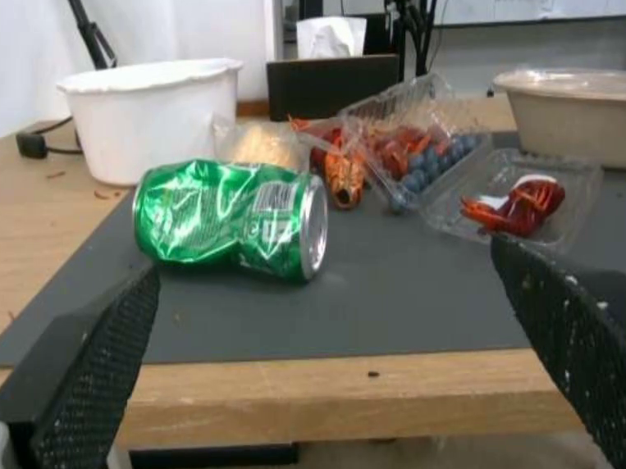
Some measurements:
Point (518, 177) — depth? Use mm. about 430 mm
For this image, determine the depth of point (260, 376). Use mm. about 214 mm
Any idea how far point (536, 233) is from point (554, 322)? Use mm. about 261 mm
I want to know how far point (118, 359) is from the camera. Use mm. about 90 mm
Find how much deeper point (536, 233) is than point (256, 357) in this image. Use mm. about 102 mm
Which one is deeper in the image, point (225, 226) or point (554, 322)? point (225, 226)
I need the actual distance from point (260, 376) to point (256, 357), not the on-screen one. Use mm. about 12 mm
